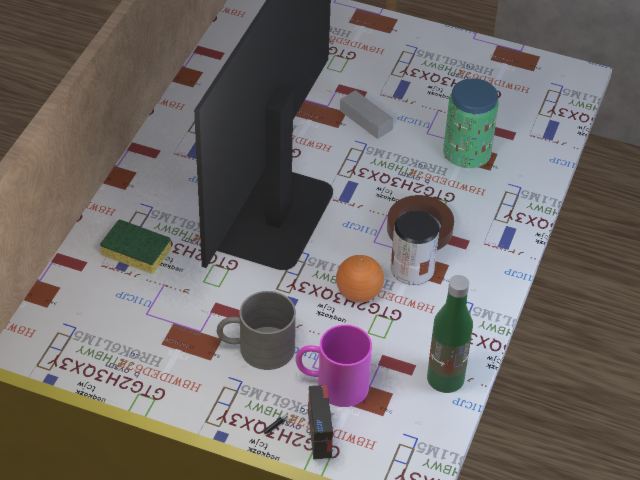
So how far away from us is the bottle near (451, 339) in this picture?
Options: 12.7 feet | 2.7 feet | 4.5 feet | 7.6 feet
7.6 feet
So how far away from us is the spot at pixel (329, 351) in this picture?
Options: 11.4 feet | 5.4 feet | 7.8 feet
7.8 feet
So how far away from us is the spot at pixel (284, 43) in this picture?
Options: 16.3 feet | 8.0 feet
8.0 feet
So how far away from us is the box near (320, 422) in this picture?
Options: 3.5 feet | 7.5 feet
7.5 feet
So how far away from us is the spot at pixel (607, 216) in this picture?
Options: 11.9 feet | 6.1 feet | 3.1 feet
11.9 feet
